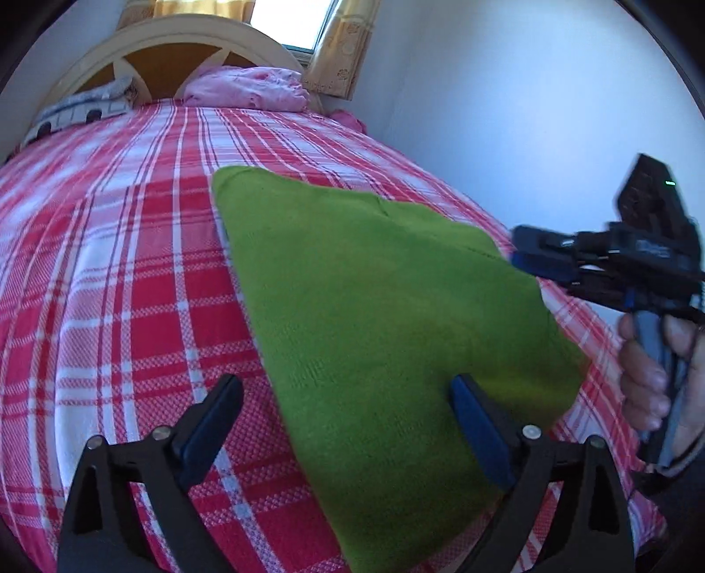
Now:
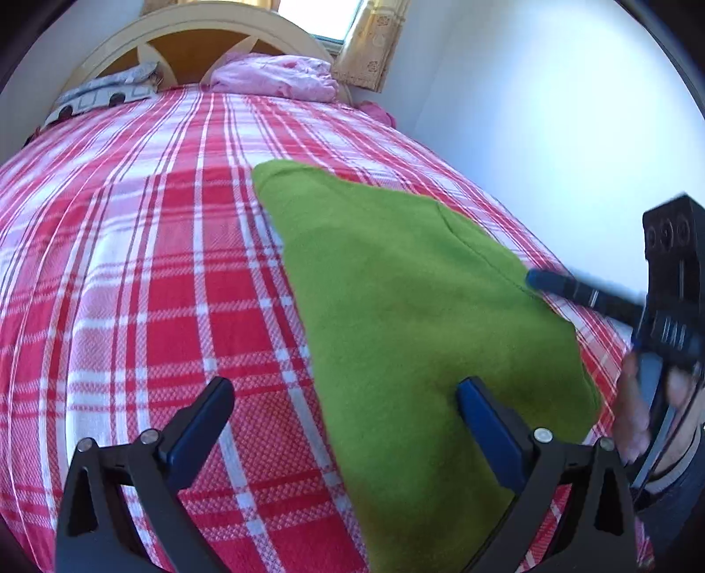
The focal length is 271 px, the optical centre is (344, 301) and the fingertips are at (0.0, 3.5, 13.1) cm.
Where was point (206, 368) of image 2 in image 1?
[188, 358]
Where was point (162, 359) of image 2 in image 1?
[146, 352]
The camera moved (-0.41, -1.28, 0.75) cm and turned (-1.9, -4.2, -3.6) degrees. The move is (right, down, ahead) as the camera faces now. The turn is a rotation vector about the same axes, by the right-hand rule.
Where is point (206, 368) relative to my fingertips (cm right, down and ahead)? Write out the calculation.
Same point in image 1: (188, 358)
Lens distortion: significant, but it mostly cancels in the depth
Without the rotation = (188, 358) rotated by (1.9, 4.2, 3.6) degrees = (211, 338)
Parallax in y = 338 - 368 = -30 px
Pixels from centre = 338 - 301 = 37 px
Depth = (focal length × move down - pixels from centre × move ahead) / parallax = (271 × (-1.28) - 37 × 0.75) / (-30) = (-346.88 - 27.75) / (-30) = -374.63 / (-30) = 12.5 cm
Right of the camera ≈ -7.2 cm
Down from the camera ≈ 3.5 cm
Offset = (right, down, depth) - fingertips = (-7.2, 3.5, 12.5) - (0.0, 3.5, 13.1) = (-7.2, 0.0, -0.6) cm
Between the fingers? no
